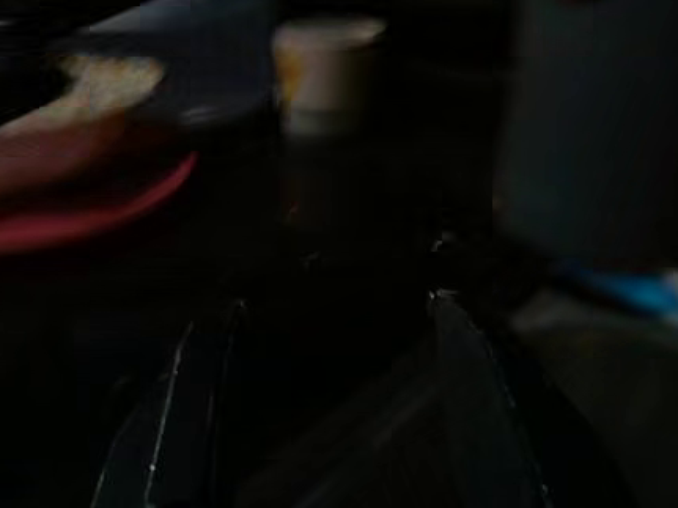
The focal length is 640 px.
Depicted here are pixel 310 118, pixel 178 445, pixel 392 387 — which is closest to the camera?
pixel 178 445

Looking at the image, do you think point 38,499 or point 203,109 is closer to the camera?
point 38,499

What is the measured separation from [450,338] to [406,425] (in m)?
0.216

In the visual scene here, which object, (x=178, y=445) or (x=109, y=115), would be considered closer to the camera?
(x=178, y=445)

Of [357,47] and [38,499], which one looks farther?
[357,47]

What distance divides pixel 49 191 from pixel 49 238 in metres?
0.030

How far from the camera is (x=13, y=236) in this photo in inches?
13.94

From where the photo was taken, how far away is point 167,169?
0.445 metres

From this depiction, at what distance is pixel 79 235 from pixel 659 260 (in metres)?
0.330

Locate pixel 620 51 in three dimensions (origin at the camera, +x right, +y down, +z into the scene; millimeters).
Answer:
(130, -94, 297)

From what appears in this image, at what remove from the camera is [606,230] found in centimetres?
33.8

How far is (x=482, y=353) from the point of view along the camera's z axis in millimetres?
87

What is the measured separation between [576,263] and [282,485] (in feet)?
0.647

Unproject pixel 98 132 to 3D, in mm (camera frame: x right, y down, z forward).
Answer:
(-144, -73, 364)

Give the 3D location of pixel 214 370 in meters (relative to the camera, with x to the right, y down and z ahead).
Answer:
(-0.016, 0.015, 0.083)

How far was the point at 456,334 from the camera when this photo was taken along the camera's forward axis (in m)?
0.098

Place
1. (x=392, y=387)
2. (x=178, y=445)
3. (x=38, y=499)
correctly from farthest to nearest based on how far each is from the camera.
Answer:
(x=392, y=387)
(x=38, y=499)
(x=178, y=445)

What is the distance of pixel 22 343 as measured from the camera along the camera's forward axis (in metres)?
0.290

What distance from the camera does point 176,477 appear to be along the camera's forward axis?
0.068 meters

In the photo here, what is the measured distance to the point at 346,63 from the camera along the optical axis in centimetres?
50.6

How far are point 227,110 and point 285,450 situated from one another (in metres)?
0.366

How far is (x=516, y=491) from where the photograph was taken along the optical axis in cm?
7.2
